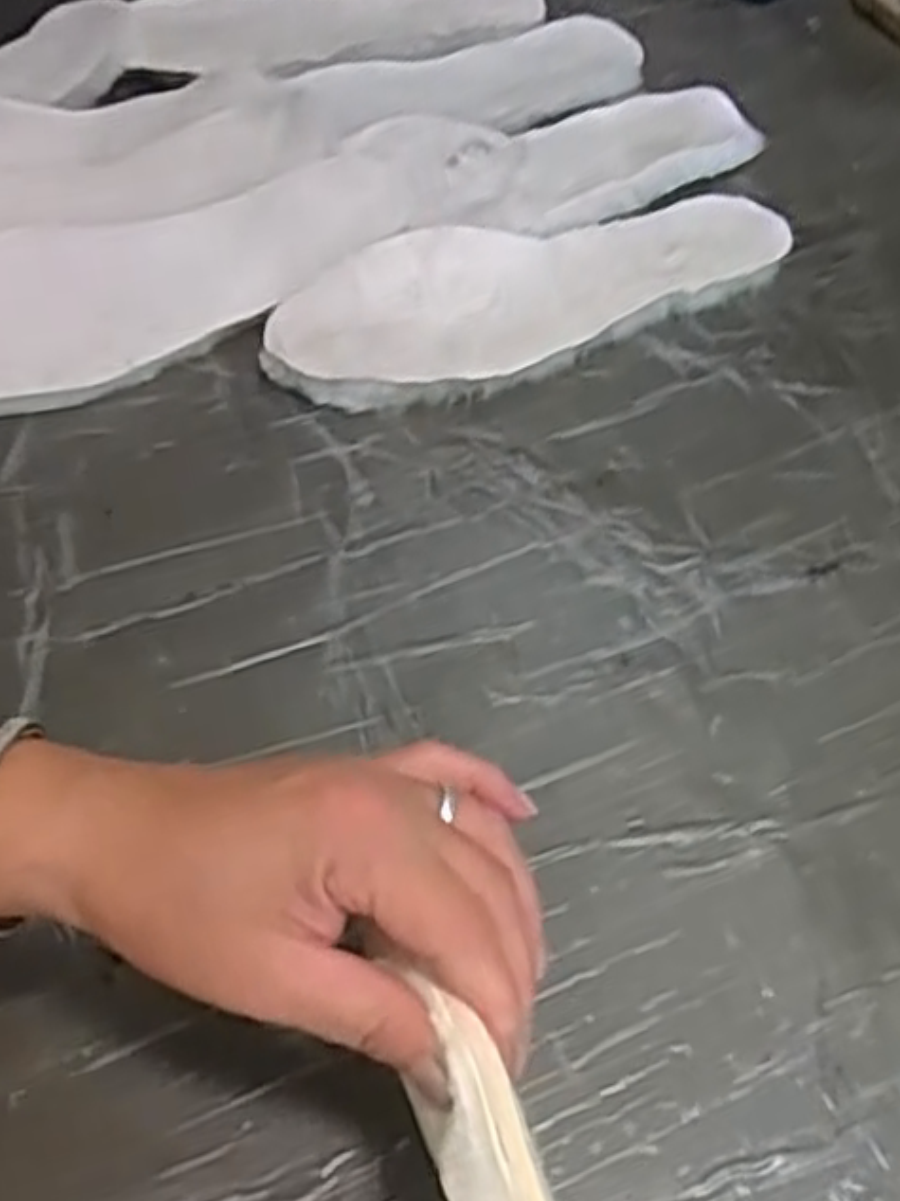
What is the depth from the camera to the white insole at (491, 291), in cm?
59.3
